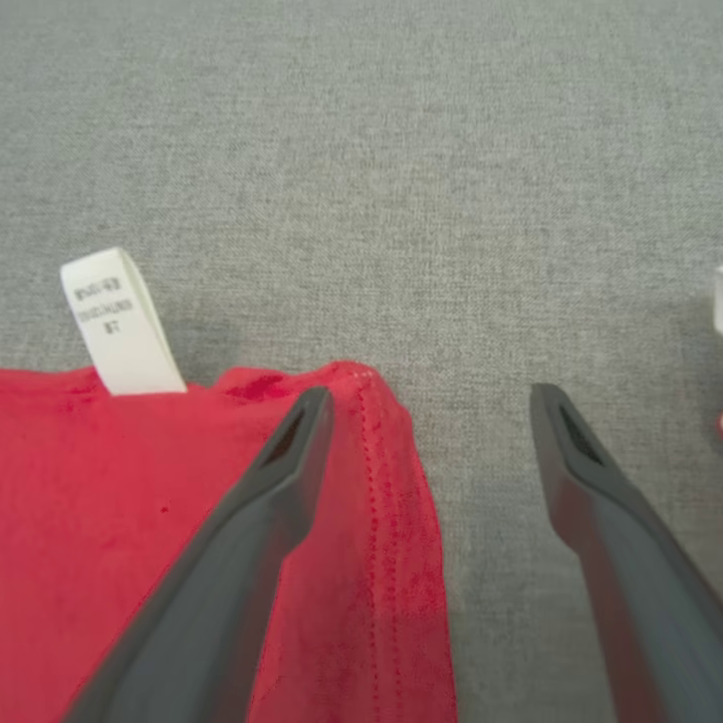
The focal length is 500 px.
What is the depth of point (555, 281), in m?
0.141
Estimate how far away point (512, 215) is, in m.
0.149
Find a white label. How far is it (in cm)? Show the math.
Position in the image: (114, 320)
Endpoints: (92, 254), (146, 392)
Apparent size = sqrt((146 - 92)^2 + (392 - 254)^2) = 148 px
Physical size: about 3.3 cm
Depth = focal length * physical size / apparent size = 500 * 3.3 / 148 = 11.1 cm
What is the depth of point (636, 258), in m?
0.143
